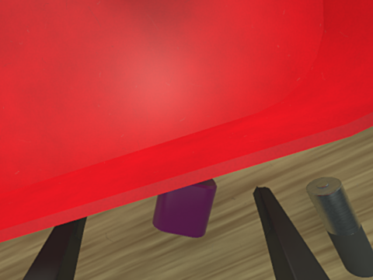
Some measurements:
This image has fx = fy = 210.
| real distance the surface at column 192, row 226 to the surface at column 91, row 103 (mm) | 103 |
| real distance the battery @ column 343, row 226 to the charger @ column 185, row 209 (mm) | 104 |
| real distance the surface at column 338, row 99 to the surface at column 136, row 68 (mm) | 109 |
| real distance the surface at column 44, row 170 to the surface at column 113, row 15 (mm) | 113 |
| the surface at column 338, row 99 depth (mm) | 97 |
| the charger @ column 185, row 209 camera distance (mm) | 133 |
